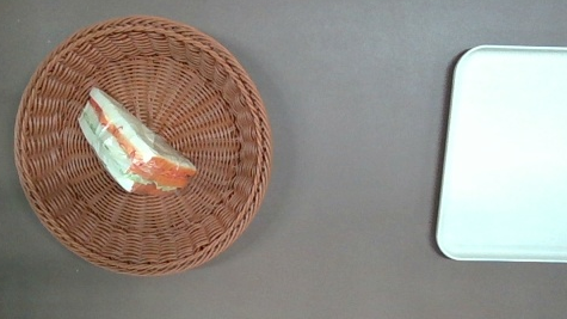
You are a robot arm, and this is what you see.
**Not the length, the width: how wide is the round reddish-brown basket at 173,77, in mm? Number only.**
290

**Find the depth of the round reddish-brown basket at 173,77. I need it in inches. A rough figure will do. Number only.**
22

